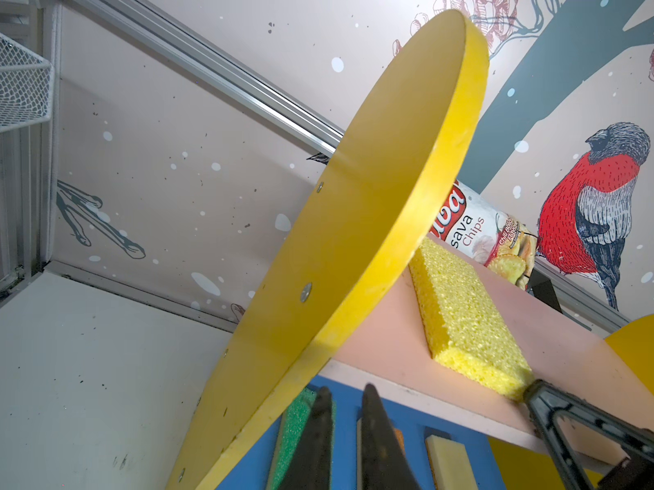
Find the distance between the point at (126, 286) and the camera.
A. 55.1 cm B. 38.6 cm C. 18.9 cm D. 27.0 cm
A
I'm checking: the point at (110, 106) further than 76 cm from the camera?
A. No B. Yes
A
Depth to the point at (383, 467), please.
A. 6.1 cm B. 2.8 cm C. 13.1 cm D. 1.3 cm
A
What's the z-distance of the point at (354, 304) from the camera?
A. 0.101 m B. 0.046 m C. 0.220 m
A
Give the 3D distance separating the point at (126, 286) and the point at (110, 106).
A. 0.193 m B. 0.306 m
B
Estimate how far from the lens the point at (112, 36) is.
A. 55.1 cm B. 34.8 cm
B
